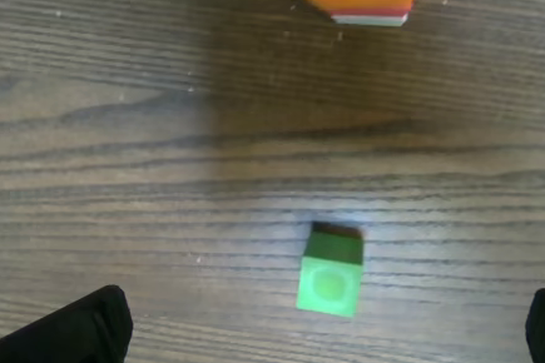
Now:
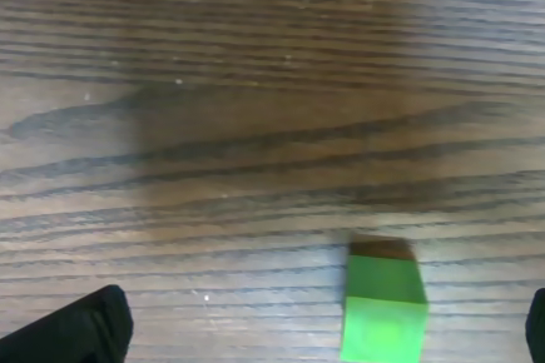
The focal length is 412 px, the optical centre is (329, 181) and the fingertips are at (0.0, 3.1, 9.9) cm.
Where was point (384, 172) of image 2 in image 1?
[340, 167]
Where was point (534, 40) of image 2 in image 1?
[450, 76]
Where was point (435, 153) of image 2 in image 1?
[378, 155]
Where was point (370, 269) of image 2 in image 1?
[325, 242]
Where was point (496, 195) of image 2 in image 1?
[424, 190]
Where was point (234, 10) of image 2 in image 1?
[235, 42]
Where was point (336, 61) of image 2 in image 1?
[306, 83]
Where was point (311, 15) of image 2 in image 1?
[289, 49]
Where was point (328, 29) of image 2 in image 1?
[301, 59]
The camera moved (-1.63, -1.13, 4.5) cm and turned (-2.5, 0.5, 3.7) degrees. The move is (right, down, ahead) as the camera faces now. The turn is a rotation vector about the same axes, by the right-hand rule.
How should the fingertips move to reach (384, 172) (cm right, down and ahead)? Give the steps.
In image 1: (340, 167)
Lens distortion: small
With the camera's turn undone = (340, 167) rotated by (2.5, -0.5, -3.7) degrees = (335, 148)
Parallax in x = 335 - 384 = -49 px
Pixels from centre = 335 - 329 = 6 px
Depth = (focal length * move right - pixels from centre * move ahead) / parallax = (412 * (-1.63) - 6 * 4.5) / (-49) = (-671.56 - 27) / (-49) = -698.56 / (-49) = 14.3 cm
Right of the camera = (x - centre x) * depth / focal length = (384 - 329) * 14.3 / 412 = 1.9 cm
Down from the camera = (y - centre y) * depth / focal length = (172 - 181) * 14.3 / 412 = -0.3 cm
Offset = (right, down, depth) - fingertips = (1.9, -0.3, 14.3) - (0.0, 3.1, 9.9) = (1.9, -3.4, 4.4) cm
Is that point where the fingertips would close? no
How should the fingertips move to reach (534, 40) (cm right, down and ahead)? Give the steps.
In image 1: (450, 76)
Lens distortion: small
With the camera's turn undone = (450, 76) rotated by (2.5, -0.5, -3.7) degrees = (440, 49)
Parallax in x = 440 - 534 = -94 px
Pixels from centre = 440 - 329 = 111 px
Depth = (focal length * move right - pixels from centre * move ahead) / parallax = (412 * (-1.63) - 111 * 4.5) / (-94) = (-671.56 - 499.5) / (-94) = -1171.06 / (-94) = 12.5 cm
Right of the camera = (x - centre x) * depth / focal length = (534 - 329) * 12.5 / 412 = 6.2 cm
Down from the camera = (y - centre y) * depth / focal length = (40 - 181) * 12.5 / 412 = -4.3 cm
Offset = (right, down, depth) - fingertips = (6.2, -4.3, 12.5) - (0.0, 3.1, 9.9) = (6.2, -7.4, 2.6) cm
Is that point where the fingertips would close? no
